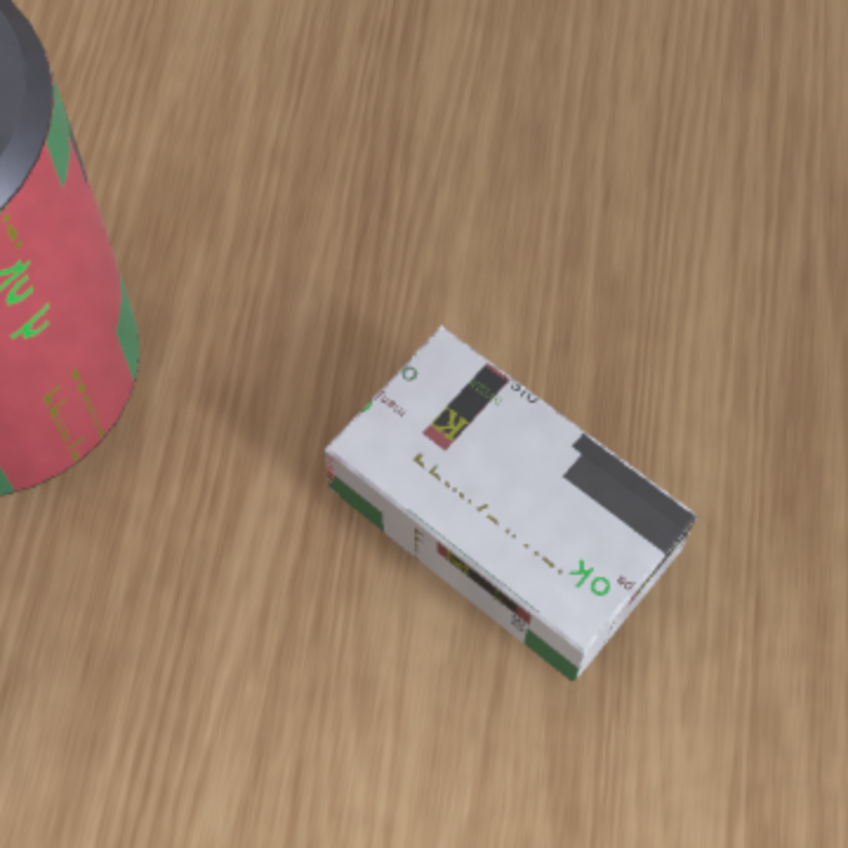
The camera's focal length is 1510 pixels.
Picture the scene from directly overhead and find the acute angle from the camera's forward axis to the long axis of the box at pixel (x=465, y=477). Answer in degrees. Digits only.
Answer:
51
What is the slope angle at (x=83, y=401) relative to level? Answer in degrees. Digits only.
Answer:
90
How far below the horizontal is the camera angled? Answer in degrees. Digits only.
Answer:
65
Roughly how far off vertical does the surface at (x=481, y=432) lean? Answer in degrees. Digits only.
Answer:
90
